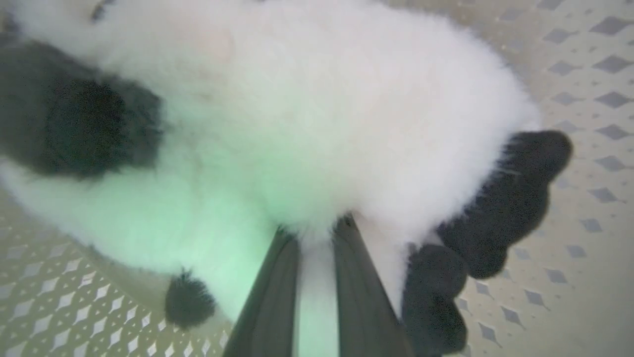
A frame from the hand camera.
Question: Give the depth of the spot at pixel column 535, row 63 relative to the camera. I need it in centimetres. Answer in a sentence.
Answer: From the look of it, the spot at pixel column 535, row 63 is 10.1cm from the camera.

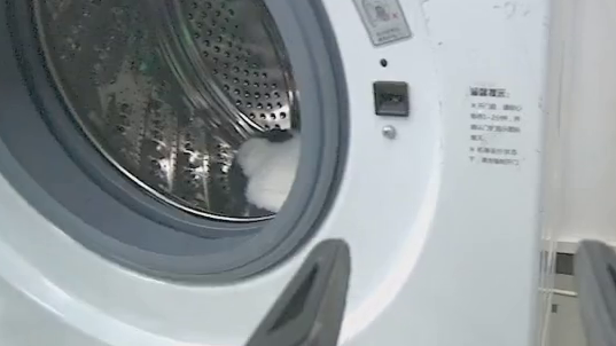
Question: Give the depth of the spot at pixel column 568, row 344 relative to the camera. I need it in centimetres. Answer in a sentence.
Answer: From the look of it, the spot at pixel column 568, row 344 is 75.6cm from the camera.

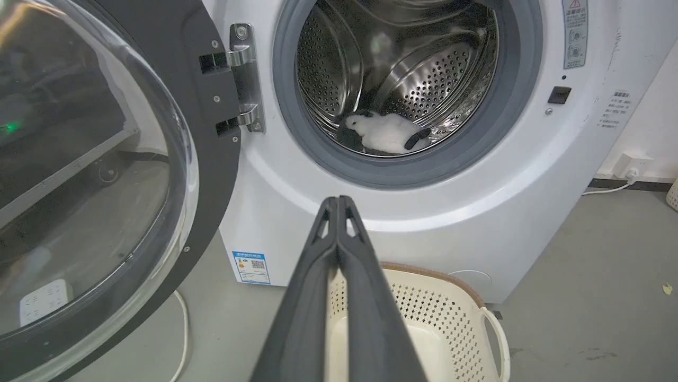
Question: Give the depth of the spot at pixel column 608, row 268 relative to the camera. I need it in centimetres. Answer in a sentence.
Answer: From the look of it, the spot at pixel column 608, row 268 is 67.4cm from the camera.

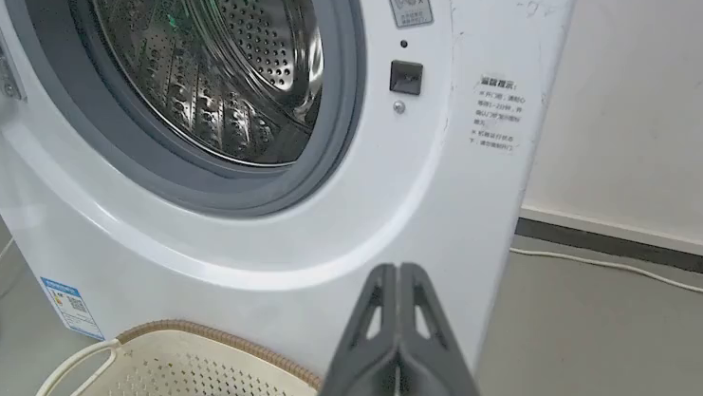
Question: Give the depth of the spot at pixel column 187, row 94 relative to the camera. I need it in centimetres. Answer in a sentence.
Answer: From the look of it, the spot at pixel column 187, row 94 is 53.9cm from the camera.

